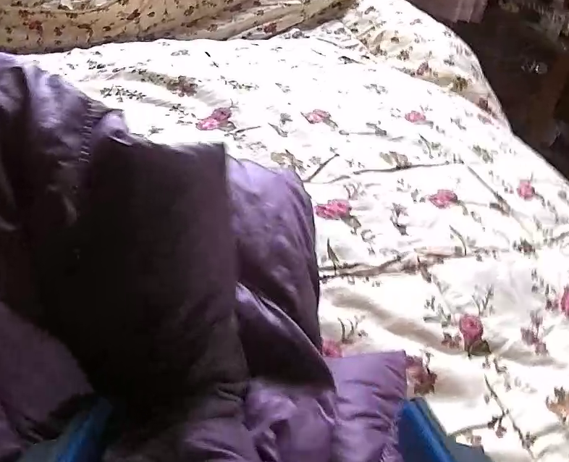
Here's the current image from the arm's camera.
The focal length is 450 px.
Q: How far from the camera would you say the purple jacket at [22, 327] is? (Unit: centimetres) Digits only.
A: 9.9
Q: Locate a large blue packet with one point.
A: Large blue packet not found.
